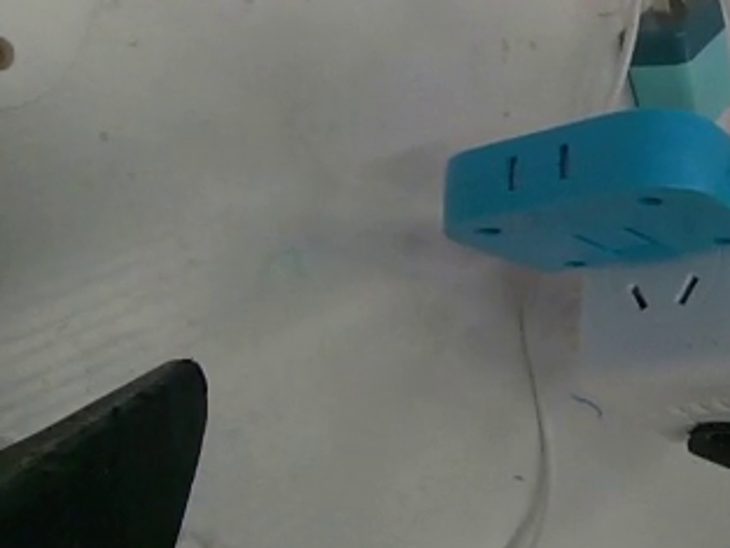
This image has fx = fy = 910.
Check whether the distance from the camera to the point at (514, 276) exceeds 10cm.
Yep.

Not the pixel distance, the real one: how far is the point at (103, 173) from the point at (672, 185)? No need to be exact.
12cm.

What's the camera depth reading for the point at (332, 418)? No need to be exact.
25cm.

Which would the camera see as farther away: the point at (465, 376) or the point at (649, 315)?
The point at (465, 376).

